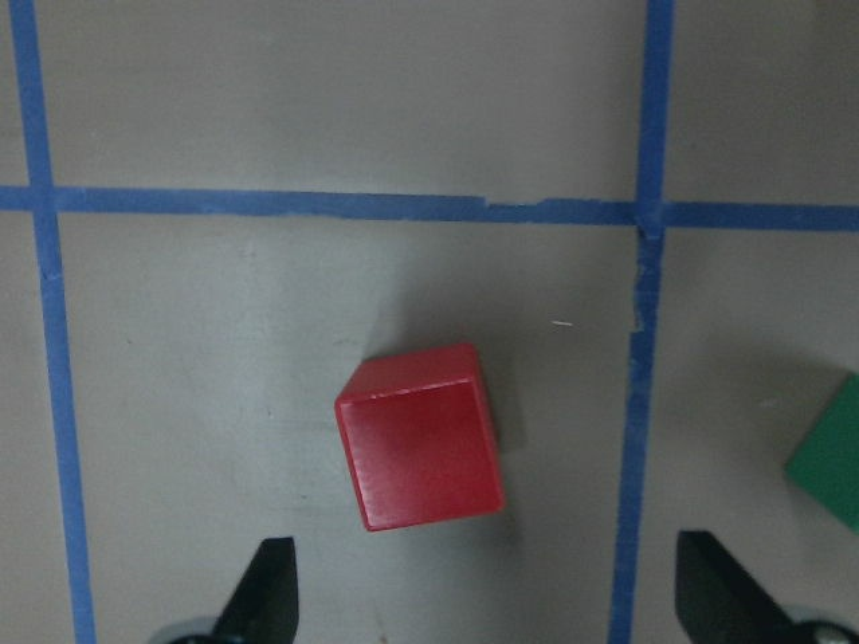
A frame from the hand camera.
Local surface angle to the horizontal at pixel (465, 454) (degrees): 2
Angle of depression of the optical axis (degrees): 79
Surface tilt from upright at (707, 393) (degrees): 90
